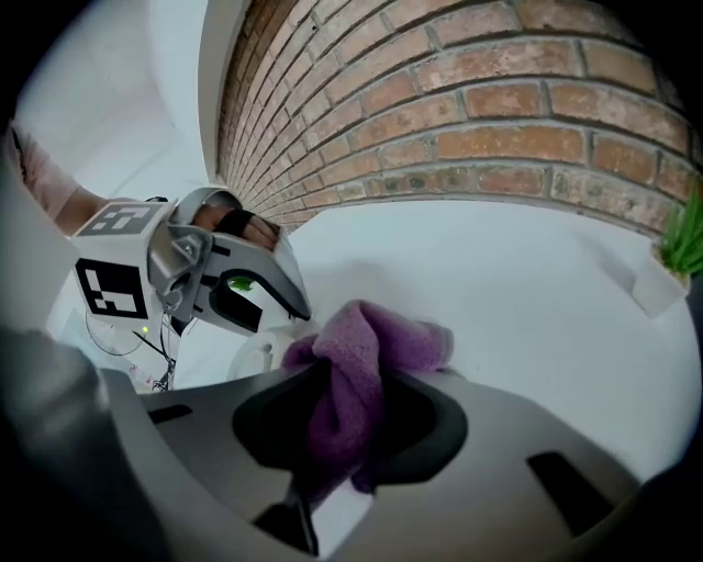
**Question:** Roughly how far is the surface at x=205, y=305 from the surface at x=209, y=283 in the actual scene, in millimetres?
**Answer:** 28 mm

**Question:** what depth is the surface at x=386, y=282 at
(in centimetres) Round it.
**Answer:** 18 cm

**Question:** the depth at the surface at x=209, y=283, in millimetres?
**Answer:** 114 mm

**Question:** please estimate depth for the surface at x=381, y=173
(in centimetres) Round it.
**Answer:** 33 cm

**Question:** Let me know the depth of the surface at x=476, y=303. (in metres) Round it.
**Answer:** 0.12 m

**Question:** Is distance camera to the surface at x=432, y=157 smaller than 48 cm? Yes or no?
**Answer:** Yes

